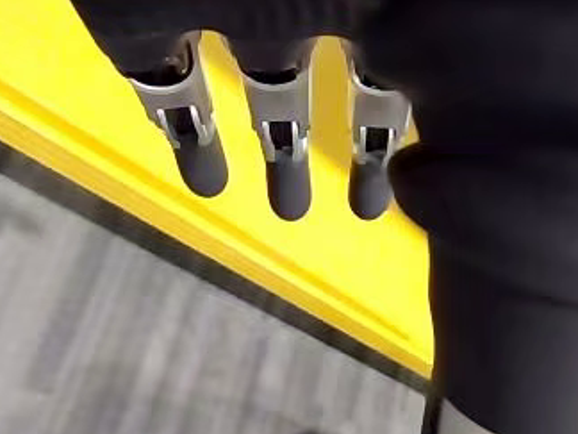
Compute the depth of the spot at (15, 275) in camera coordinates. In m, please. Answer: It's about 0.590 metres away.
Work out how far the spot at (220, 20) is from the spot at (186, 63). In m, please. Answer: I get 0.049 metres.
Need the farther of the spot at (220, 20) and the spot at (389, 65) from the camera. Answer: The farther one is the spot at (220, 20).
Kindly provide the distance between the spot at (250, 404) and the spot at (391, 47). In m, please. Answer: 0.682 metres or so.
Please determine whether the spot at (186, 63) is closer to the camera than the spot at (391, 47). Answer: No
